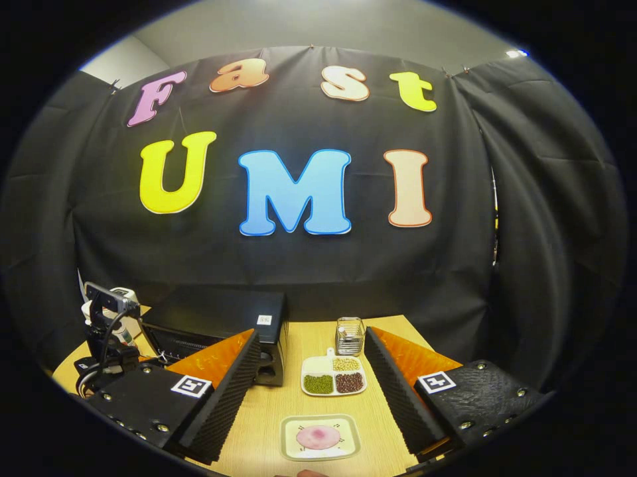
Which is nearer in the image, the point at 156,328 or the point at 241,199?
the point at 156,328

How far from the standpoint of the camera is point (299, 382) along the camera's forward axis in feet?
1.326

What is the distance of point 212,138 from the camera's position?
0.547m

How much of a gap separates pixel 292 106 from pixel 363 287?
0.721m

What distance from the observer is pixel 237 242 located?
61.8 centimetres

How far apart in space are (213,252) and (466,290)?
987mm

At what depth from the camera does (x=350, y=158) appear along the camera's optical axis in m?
0.607

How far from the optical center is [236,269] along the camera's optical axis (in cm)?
63.3

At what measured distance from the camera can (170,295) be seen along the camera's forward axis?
46.4cm

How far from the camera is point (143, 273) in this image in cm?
57.8

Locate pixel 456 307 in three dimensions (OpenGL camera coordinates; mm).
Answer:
(593, -325, -717)

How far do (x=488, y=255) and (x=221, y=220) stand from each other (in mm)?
1046

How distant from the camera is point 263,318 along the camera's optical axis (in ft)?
1.367

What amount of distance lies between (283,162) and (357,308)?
23.60 inches

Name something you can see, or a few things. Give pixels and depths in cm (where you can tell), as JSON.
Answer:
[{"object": "small white plate", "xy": [319, 437]}, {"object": "oven", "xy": [215, 315], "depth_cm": 40.6}, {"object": "wooden table", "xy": [374, 411]}, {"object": "glass jar", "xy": [350, 334]}]

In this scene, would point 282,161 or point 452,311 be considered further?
point 452,311

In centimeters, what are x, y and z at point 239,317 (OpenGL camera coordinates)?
(-17.3, -19.6, -41.3)
